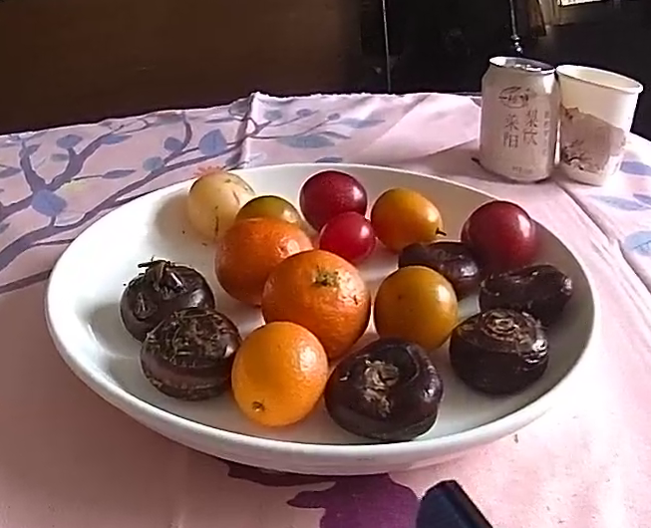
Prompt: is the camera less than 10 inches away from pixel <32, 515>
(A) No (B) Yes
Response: B

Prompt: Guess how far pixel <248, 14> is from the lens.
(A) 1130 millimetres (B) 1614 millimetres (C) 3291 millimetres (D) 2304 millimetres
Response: A

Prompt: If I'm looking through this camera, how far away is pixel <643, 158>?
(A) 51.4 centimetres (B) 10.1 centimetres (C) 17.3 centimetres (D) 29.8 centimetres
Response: A

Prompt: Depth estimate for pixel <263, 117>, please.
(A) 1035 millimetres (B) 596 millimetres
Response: B

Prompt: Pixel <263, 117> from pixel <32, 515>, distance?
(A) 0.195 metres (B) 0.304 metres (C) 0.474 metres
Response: C

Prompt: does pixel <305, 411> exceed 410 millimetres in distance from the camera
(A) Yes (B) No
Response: B

